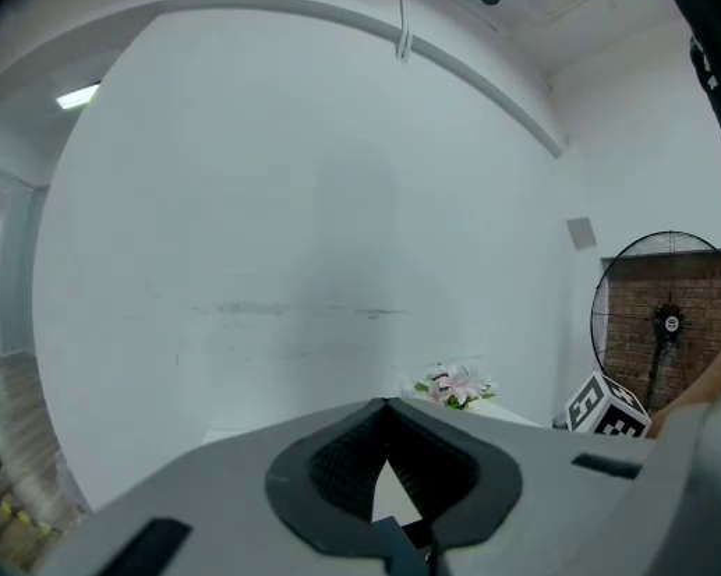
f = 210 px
i need the depth for the spot at (x=511, y=336)
In centimetres, please. Format: JSON -> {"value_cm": 71}
What's the camera depth reading for the spot at (x=516, y=357) (centimetres)? Format: JSON -> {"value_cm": 72}
how far is it the spot at (x=511, y=336) to the spot at (x=562, y=265)
In centimetres, please. Format: JSON -> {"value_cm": 68}
